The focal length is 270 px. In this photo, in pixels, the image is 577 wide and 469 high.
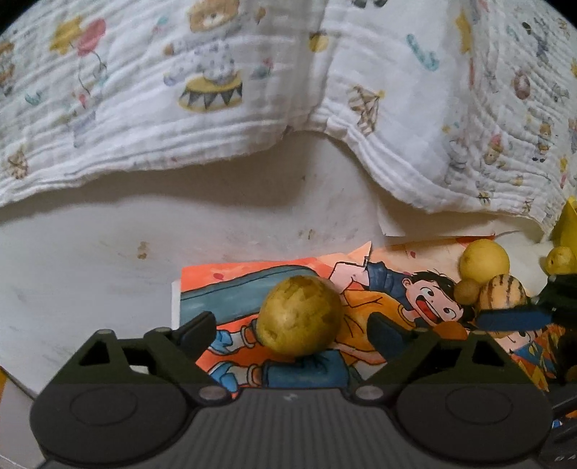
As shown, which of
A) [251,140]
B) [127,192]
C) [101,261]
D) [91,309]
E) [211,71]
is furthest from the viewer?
[91,309]

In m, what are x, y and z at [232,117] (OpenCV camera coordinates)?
(-0.032, -0.073, 0.131)

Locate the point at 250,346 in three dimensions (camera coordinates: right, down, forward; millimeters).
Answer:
(-28, 65, 171)

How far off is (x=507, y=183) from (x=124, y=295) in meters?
0.419

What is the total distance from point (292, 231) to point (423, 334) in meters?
0.153

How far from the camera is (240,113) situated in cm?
13.2

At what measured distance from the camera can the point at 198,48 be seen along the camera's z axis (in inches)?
4.24

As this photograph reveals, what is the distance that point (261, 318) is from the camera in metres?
0.159

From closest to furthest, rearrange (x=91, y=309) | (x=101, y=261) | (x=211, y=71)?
(x=211, y=71) → (x=101, y=261) → (x=91, y=309)

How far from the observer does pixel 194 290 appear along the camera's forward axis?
0.204 m

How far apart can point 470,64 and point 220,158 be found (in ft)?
0.560

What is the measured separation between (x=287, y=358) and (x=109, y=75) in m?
0.222

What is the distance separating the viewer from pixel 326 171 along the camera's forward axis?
0.204m

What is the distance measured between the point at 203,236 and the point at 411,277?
198 millimetres

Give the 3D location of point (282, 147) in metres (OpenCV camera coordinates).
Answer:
(-0.006, -0.075, 0.186)

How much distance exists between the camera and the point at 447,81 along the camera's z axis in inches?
4.11

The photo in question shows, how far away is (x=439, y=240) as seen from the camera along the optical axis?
27.3 centimetres

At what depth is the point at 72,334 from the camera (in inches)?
9.73

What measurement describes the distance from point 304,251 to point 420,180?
131 mm

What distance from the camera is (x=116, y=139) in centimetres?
13.3

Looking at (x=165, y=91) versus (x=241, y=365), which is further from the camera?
(x=241, y=365)

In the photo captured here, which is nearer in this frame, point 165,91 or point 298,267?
point 165,91

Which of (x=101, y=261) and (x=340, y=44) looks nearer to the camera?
(x=340, y=44)
